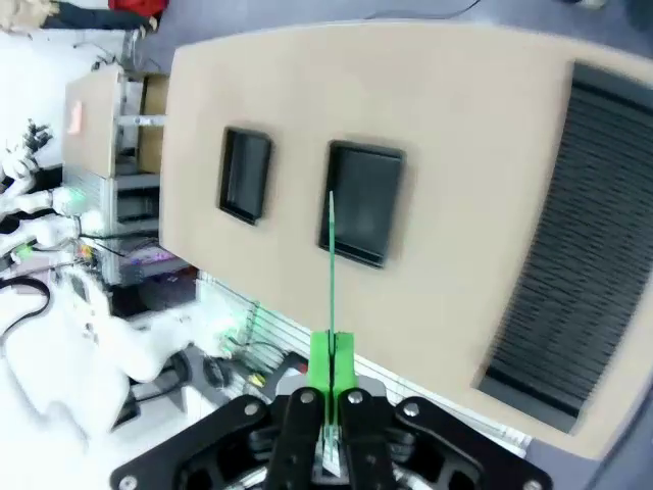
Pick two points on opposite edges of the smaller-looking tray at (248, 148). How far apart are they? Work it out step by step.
True size ~ 18.9 cm
Edges: (237, 218), (249, 131)
Size in pixels = sqrt((249 - 237)**2 + (218 - 131)**2) = 88 px
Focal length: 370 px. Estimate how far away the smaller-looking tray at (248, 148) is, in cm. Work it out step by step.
Depth = focal length * true size / size in pixels = 370 * 18.9 / 88 = 79.5 cm
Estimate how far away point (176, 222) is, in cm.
97.6
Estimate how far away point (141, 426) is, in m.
2.72
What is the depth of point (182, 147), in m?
0.90
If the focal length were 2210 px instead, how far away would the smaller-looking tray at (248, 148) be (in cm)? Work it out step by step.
Depth = focal length * true size / size in pixels = 2210 * 18.9 / 88 = 474.6 cm
